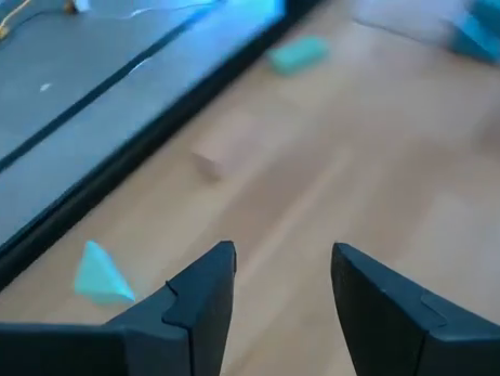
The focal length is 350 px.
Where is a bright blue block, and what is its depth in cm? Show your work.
Pixel: (102, 286)
Endpoints: (78, 292), (116, 268)
Span in pixels = √((116 − 78)² + (292 − 268)²) = 45 px
Actual span ≈ 3.1 cm
Depth = focal length × actual span ÷ span in pixels = 350 × 3.1 ÷ 45 = 24.1 cm
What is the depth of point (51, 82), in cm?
156.8
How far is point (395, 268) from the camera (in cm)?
26.2
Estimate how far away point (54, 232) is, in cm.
30.0
